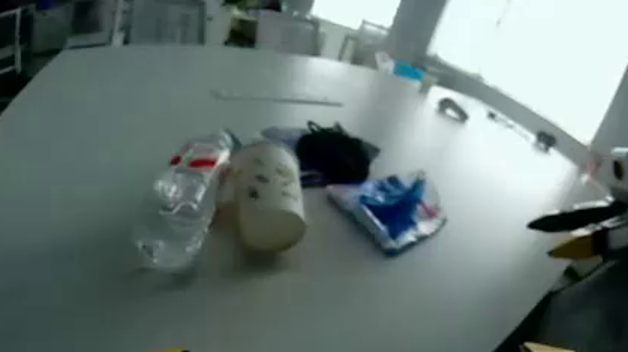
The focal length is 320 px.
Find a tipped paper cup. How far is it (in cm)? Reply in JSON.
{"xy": [267, 195], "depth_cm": 24.2}
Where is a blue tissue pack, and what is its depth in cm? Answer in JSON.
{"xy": [390, 210], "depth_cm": 34.9}
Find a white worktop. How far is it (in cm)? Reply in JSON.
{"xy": [330, 345], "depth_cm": 21.5}
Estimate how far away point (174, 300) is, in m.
0.200
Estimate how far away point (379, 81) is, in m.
1.158
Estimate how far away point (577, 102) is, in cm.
180.8
